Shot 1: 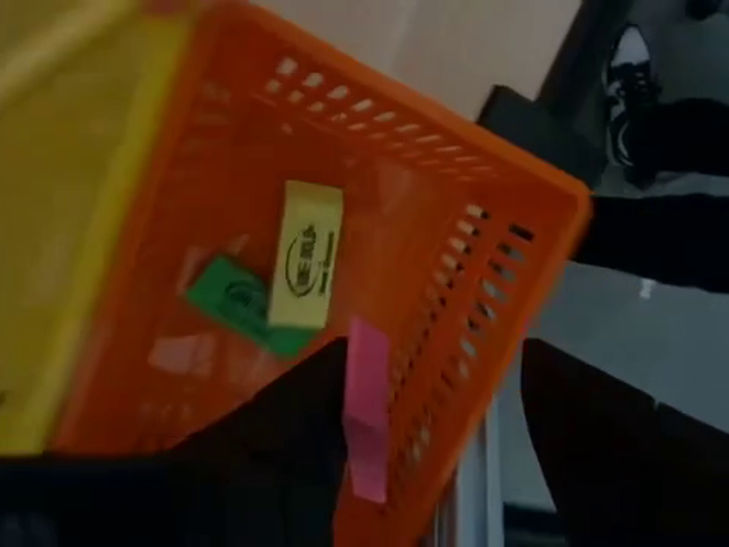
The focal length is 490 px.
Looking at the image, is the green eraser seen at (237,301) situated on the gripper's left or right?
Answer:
left
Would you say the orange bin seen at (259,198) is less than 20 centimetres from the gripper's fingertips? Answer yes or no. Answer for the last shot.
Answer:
yes
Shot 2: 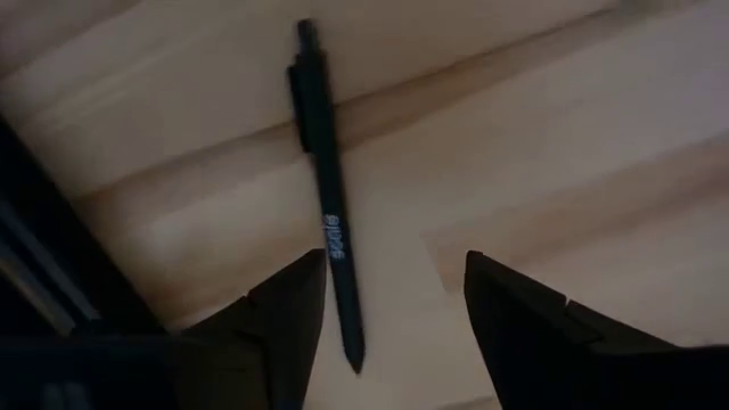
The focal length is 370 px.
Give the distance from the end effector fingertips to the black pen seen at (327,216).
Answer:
4 centimetres
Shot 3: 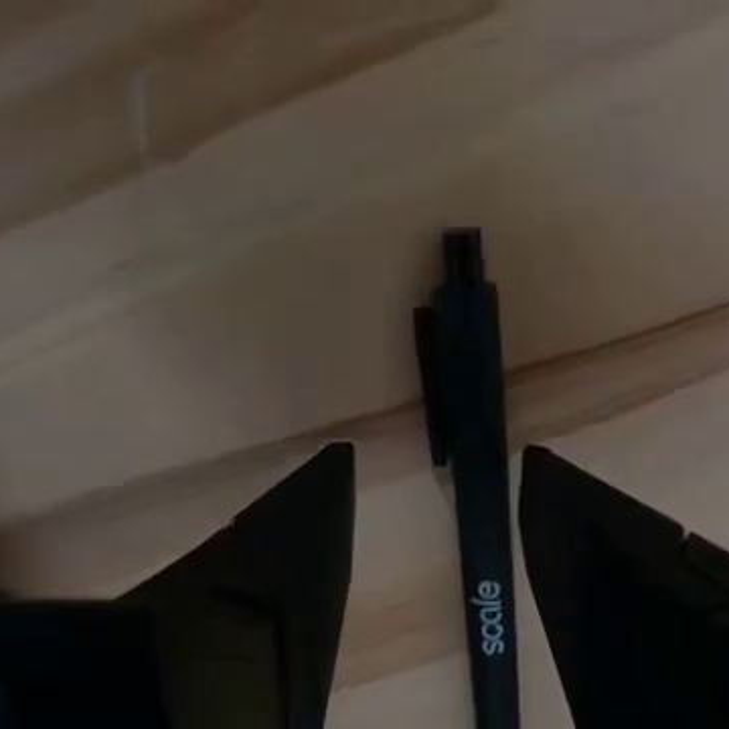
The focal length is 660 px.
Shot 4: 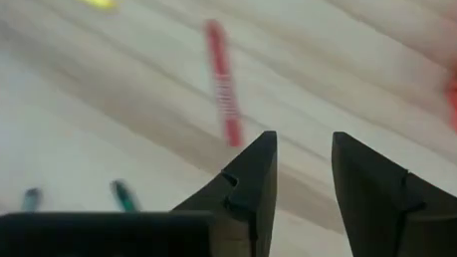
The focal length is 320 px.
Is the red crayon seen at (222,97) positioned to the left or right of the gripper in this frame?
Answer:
left
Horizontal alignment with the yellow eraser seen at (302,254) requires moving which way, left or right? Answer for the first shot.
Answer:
left
